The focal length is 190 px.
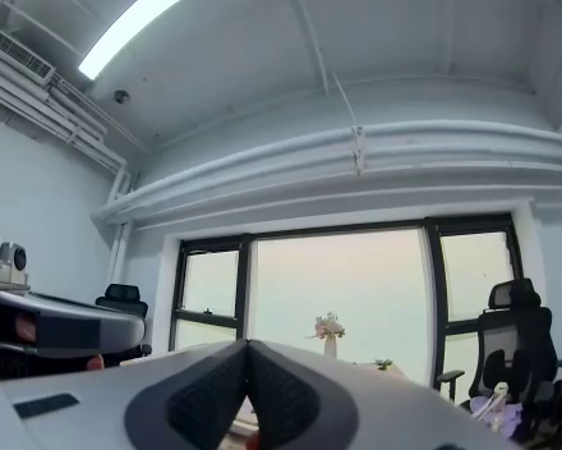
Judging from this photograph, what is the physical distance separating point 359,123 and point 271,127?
0.857 metres

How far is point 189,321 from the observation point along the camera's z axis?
1.863m

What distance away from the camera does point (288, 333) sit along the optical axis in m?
1.587

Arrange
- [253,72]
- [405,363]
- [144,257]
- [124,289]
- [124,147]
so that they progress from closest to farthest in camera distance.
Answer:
[405,363], [124,289], [253,72], [144,257], [124,147]

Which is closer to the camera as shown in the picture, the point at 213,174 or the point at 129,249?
the point at 213,174

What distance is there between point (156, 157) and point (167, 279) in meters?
1.869

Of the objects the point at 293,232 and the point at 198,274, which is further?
the point at 198,274

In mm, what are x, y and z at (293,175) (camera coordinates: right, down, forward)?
(92, -361, 1422)

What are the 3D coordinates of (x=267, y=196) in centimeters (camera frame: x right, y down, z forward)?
(-11.7, -26.0, 174.2)

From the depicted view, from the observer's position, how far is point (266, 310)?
5.668 feet

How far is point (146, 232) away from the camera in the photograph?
2.166m

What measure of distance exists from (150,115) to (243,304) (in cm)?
270.1

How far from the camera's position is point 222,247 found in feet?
6.694

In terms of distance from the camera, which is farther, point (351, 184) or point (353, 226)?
point (353, 226)

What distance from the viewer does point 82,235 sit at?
1.702 meters

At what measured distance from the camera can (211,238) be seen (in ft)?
6.984

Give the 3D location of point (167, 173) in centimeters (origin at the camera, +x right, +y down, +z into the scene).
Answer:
(-145.2, -71.4, 224.2)

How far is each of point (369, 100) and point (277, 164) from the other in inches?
48.99

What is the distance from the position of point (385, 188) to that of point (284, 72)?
1590 mm

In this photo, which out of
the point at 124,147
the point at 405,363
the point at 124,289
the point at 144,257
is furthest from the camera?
the point at 124,147

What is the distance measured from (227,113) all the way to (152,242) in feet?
6.239

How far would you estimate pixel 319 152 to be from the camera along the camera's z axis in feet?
3.924

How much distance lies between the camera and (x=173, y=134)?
97.25 inches
